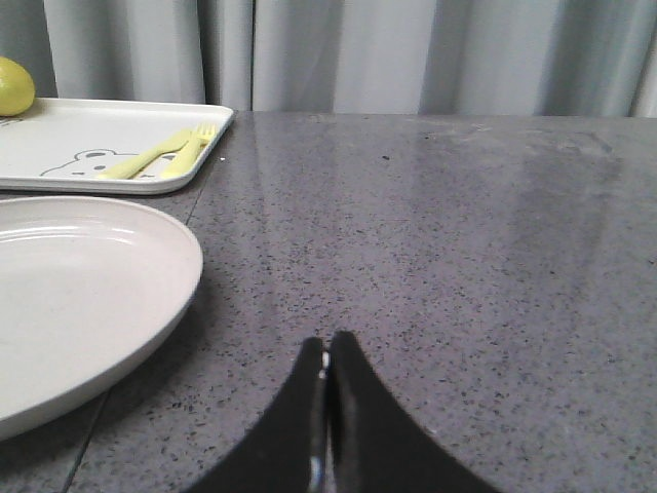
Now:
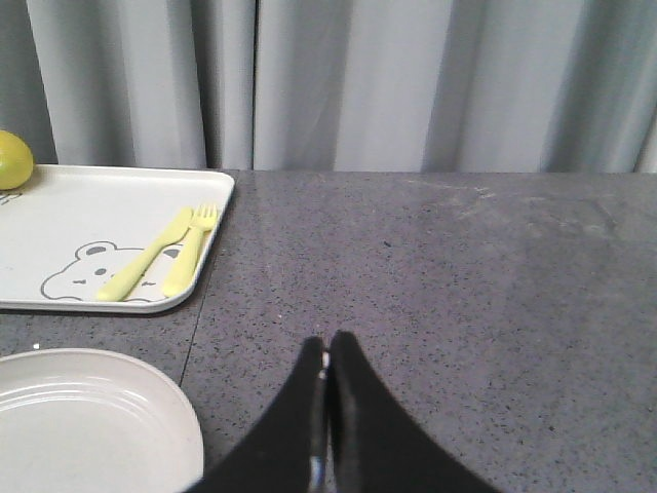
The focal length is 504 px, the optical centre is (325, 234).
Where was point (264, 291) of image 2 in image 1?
[263, 185]
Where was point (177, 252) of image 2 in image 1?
[175, 157]
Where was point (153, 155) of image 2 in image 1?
[153, 94]
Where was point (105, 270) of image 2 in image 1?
[104, 167]
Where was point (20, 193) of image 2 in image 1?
[20, 119]
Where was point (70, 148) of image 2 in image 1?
[71, 85]
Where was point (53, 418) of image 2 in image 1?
[50, 257]
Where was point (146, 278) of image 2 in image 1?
[144, 173]
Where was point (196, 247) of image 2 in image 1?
[195, 149]
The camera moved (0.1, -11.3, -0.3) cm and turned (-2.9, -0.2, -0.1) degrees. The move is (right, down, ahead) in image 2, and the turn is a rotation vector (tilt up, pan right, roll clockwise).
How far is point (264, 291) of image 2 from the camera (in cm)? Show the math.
Match in image 1: (263, 185)
Lens distortion: small
Without the rotation = (263, 185) rotated by (2.9, 0.2, 0.1) degrees = (265, 159)
Disparity in y = 159 − 291 = -132 px
Pixels from centre = 159 − 234 = -75 px
Depth = (focal length × move down − pixels from centre × move ahead) ÷ disparity = (504 × (-11.3) − (-75) × (-0.3)) ÷ (-132) = (-5695.2 − 22.5) ÷ (-132) = -5717.7 ÷ (-132) = 43.3 cm
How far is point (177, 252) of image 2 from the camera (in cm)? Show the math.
Match in image 1: (175, 157)
Lens distortion: small
Without the rotation = (175, 157) rotated by (2.9, 0.2, 0.1) degrees = (176, 130)
Disparity in y = 130 − 252 = -122 px
Pixels from centre = 130 − 234 = -104 px
Depth = (focal length × move down − pixels from centre × move ahead) ÷ disparity = (504 × (-11.3) − (-104) × (-0.3)) ÷ (-122) = (-5695.2 − 31.2) ÷ (-122) = -5726.4 ÷ (-122) = 46.9 cm
